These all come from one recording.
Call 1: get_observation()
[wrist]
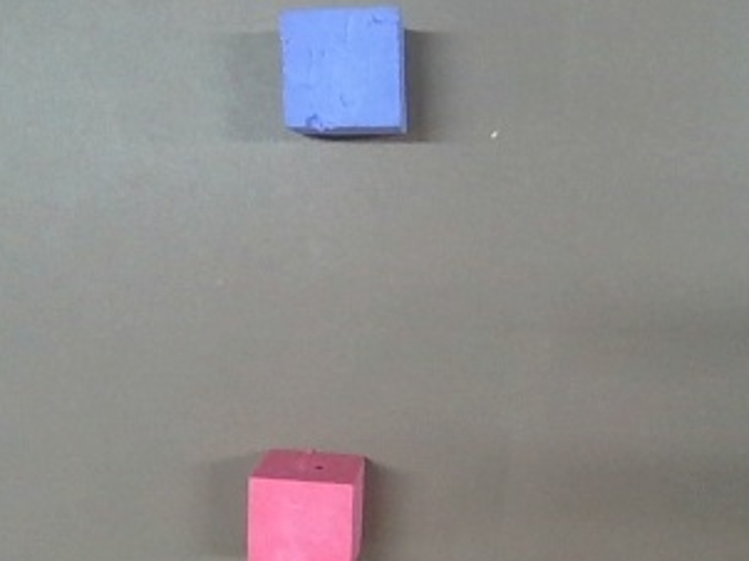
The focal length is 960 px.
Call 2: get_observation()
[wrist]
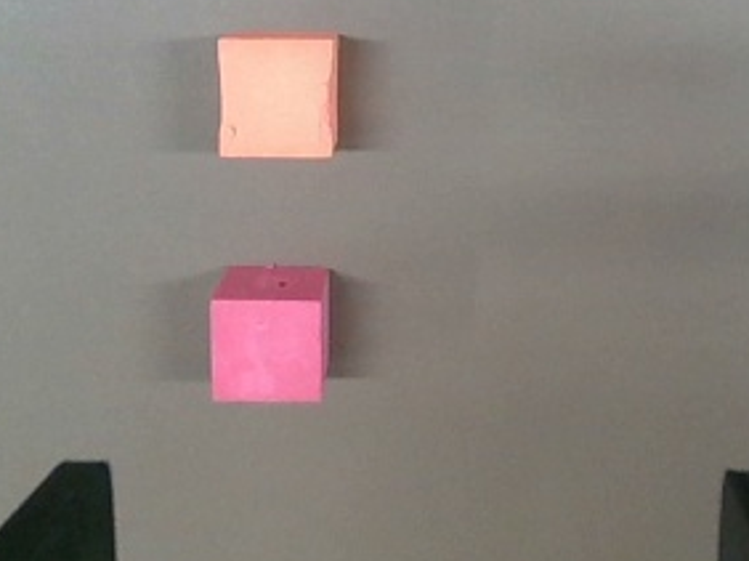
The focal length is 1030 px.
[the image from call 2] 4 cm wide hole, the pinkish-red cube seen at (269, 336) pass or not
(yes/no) no
